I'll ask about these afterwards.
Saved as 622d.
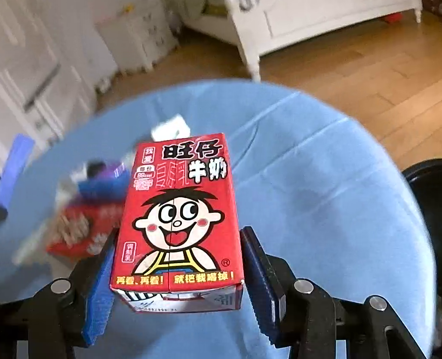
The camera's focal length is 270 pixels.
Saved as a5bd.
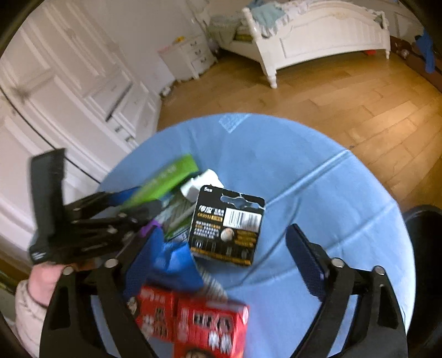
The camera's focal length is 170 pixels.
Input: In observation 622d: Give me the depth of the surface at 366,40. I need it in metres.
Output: About 1.54 m
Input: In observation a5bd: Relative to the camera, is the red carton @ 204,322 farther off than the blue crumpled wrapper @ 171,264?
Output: No
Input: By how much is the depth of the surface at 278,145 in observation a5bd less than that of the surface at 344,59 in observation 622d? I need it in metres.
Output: 1.26 m
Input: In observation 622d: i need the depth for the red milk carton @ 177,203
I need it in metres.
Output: About 0.11 m
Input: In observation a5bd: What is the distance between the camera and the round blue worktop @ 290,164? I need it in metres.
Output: About 0.16 m
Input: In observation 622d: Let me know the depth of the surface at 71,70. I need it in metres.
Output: About 1.51 m
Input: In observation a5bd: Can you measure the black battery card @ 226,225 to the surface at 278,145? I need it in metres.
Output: About 0.10 m
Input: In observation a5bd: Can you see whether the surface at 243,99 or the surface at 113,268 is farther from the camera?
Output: The surface at 243,99
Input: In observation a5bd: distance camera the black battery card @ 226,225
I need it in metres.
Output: About 0.15 m
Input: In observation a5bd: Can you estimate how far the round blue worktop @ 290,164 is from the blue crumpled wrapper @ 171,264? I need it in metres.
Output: About 0.15 m
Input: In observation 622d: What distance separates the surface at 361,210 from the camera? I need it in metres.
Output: About 0.17 m
